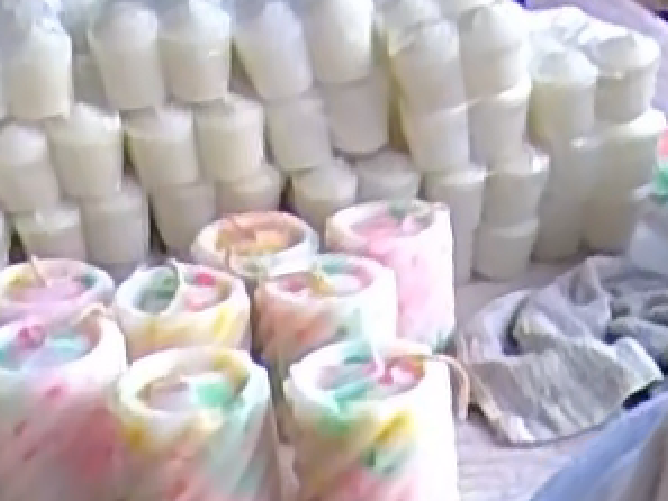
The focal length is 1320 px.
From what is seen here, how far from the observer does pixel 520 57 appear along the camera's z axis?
0.731m

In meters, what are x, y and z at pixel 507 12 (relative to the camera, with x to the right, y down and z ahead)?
(0.095, -0.131, 0.723)

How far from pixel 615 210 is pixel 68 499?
414 mm

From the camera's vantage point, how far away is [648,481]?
29.9 cm

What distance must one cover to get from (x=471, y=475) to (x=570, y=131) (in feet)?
0.834

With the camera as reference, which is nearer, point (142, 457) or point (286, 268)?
point (142, 457)

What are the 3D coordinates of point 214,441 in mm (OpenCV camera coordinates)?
(-48, 78, 537)

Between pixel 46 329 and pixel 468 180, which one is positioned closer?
pixel 46 329

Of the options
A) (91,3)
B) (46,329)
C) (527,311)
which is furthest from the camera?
(91,3)

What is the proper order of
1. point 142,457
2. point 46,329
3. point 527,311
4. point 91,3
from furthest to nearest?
point 91,3 → point 527,311 → point 46,329 → point 142,457

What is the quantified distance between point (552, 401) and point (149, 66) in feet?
0.869

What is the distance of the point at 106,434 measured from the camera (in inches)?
22.68

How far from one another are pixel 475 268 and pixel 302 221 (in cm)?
13.3

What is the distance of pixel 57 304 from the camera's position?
63.4cm

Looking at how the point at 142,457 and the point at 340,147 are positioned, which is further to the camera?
the point at 340,147

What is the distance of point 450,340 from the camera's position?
73.3 centimetres

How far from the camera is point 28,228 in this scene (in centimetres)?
71.0

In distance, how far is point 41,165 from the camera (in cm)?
69.0

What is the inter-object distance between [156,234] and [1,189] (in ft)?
0.286

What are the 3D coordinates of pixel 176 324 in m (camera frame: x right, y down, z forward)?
(-0.072, 0.034, 0.602)

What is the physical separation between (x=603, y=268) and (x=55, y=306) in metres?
0.319

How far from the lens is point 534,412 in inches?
25.18

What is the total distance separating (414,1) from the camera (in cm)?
73.7
